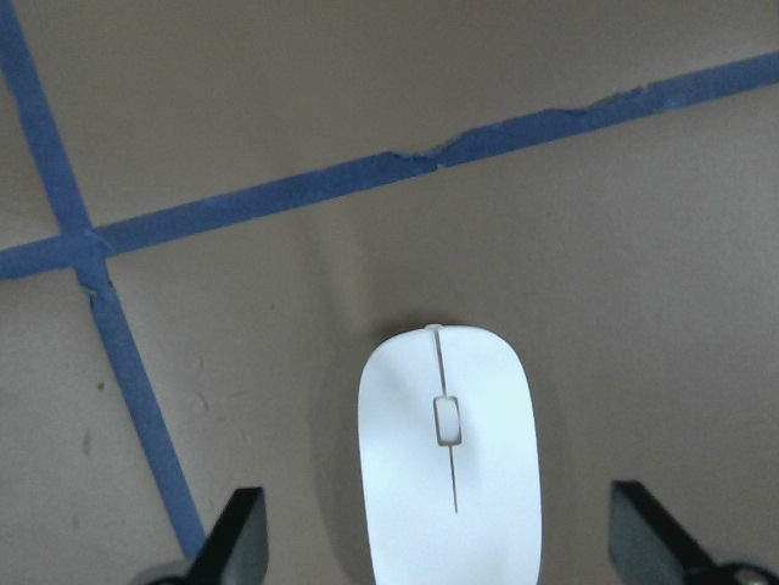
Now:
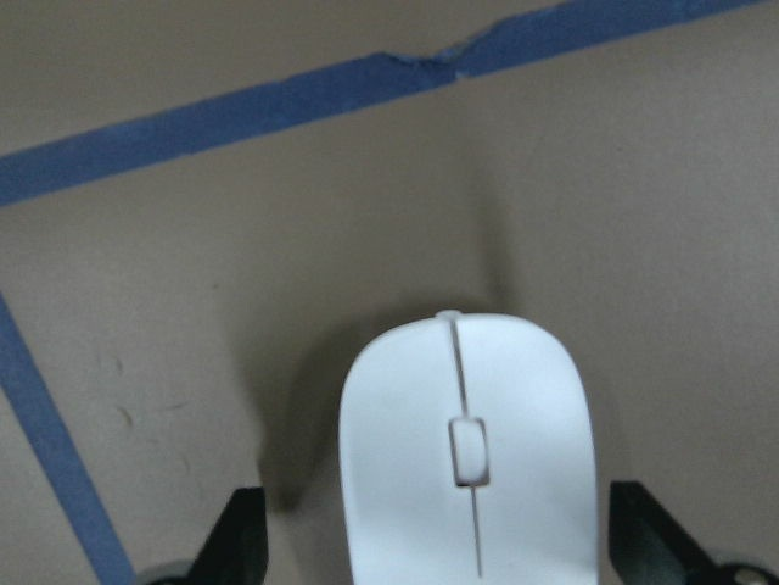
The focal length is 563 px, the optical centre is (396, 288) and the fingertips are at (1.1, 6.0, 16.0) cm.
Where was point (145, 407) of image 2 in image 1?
[217, 394]
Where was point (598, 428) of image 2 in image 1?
[541, 409]
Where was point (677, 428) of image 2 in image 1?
[600, 411]
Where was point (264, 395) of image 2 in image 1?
[303, 384]
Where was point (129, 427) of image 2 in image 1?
[205, 409]
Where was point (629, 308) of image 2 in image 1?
[562, 323]
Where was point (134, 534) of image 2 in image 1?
[202, 491]
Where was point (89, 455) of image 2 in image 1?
[174, 430]
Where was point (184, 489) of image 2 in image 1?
[241, 456]
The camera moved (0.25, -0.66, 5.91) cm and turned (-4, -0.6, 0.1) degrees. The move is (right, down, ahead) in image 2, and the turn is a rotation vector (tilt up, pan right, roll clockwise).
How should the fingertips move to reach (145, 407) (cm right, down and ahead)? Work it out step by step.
Same point in image 1: (217, 394)
Lens distortion: small
Corrected for the turn = (217, 394) rotated by (4, 0.6, -0.1) degrees = (225, 354)
Disparity in x = 225 - 145 = 80 px
Pixels from centre = 225 - 396 = -171 px
Depth = (focal length × move right - pixels from centre × move ahead) / disparity = (563 × 0.25 - (-171) × 5.91) / 80 = (140.75 - (-1010.61)) / 80 = 1151.36 / 80 = 14.4 cm
Right of the camera = (x - centre x) × depth / focal length = (145 - 396) × 14.4 / 563 = -6.4 cm
Down from the camera = (y - centre y) × depth / focal length = (407 - 288) × 14.4 / 563 = 3.0 cm
Offset = (right, down, depth) - fingertips = (-6.4, 3.0, 14.4) - (1.1, 6.0, 16.0) = (-7.5, -3.0, -1.6) cm
Is that point where the fingertips would close? no
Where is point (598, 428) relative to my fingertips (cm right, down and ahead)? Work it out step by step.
Same point in image 1: (541, 409)
Lens distortion: small
Corrected for the turn = (541, 409) rotated by (4, 0.6, -0.1) degrees = (546, 368)
Disparity in y = 368 - 428 = -60 px
Pixels from centre = 368 - 288 = 80 px
Depth = (focal length × move down - pixels from centre × move ahead) / disparity = (563 × (-0.66) - 80 × 5.91) / (-60) = (-371.58 - 472.8) / (-60) = -844.38 / (-60) = 14.1 cm
Right of the camera = (x - centre x) × depth / focal length = (598 - 396) × 14.1 / 563 = 5.1 cm
Down from the camera = (y - centre y) × depth / focal length = (428 - 288) × 14.1 / 563 = 3.5 cm
Offset = (right, down, depth) - fingertips = (5.1, 3.5, 14.1) - (1.1, 6.0, 16.0) = (4.0, -2.5, -1.9) cm
Is that point where the fingertips would close? no
